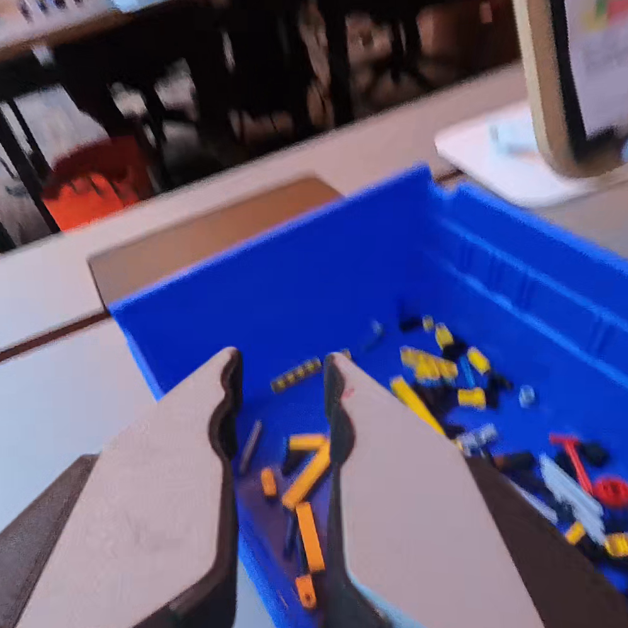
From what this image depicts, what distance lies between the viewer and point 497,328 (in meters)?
0.323

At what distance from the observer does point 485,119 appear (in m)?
0.618

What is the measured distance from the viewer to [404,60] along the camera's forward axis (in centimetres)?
242.1

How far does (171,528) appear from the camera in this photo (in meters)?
0.073

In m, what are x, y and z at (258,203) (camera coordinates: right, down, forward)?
(-0.060, -0.105, 0.548)

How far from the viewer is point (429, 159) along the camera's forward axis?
0.568 metres

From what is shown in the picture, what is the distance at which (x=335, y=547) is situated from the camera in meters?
0.072

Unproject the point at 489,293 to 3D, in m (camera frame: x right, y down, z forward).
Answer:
(0.104, -0.008, 0.319)

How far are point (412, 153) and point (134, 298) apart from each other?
0.399 m

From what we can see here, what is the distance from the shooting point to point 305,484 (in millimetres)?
276

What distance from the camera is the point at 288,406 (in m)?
0.333

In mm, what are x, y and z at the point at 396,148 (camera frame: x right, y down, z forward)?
(85, -168, 595)

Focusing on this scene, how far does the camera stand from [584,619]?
2.45 inches
